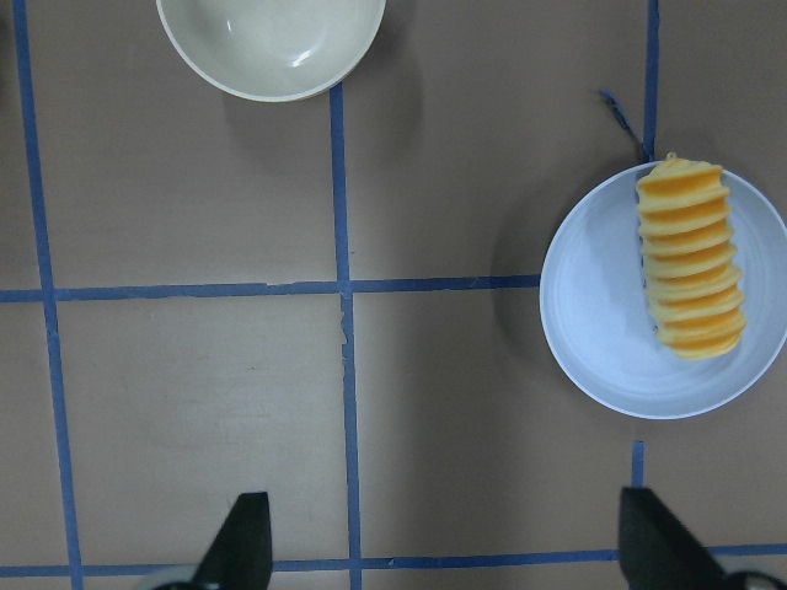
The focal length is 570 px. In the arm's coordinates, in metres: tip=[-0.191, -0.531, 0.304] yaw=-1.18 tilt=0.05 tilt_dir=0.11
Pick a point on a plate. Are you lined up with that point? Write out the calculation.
Plate: pixel (597, 322)
Where the gripper would land: (410, 342)
Gap right in the picture ≈ 0.151 m
Gap up in the picture ≈ 0.012 m
Picture right, in the arm's axes = (cos(yaw), sin(yaw)) = (cos(-1.18), sin(-1.18)) = (0.381, -0.925)
Picture up, in the arm's axes = (-sin(yaw), cos(yaw)) = (0.925, 0.381)
Move = gap right × picture right + gap up × picture up = 0.151 × (0.381, -0.925) + 0.012 × (0.925, 0.381) = (0.069, -0.135) m
New position = tip + move = (-0.191, -0.531) + (0.069, -0.135) = (-0.122, -0.666) m
Distance to move = √(0.069² + (-0.135)²) = 0.152 m
Lined up (within 0.02 m)? 0.152 ≥ 0.02, so no
